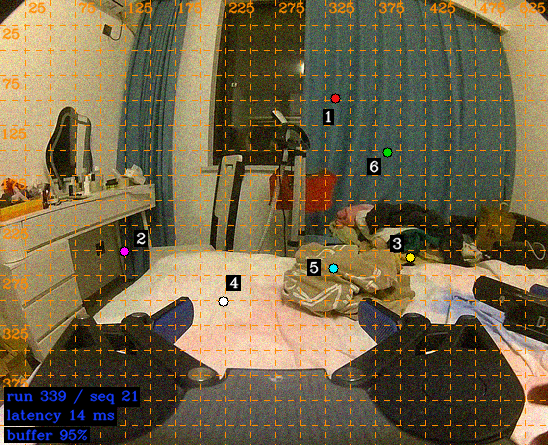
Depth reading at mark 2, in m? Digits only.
1.74
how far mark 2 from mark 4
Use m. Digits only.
1.66
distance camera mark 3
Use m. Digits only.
1.13
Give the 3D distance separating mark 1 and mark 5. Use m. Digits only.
1.32
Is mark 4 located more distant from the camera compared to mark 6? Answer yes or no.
no
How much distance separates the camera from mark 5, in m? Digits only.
0.46
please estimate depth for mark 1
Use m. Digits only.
1.38
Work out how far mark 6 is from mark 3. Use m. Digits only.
0.73
